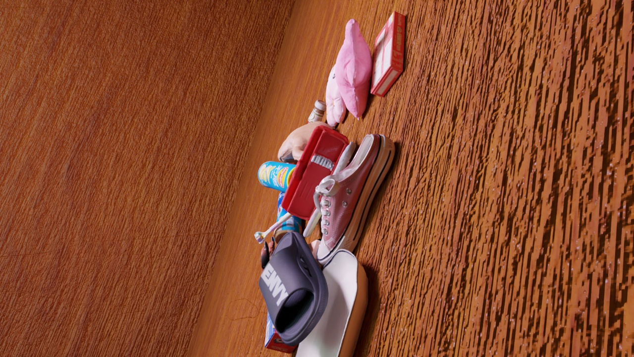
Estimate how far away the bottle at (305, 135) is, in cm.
119.7
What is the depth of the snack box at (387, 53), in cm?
83.0
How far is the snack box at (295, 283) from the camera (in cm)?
80.0
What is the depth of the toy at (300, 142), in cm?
104.2
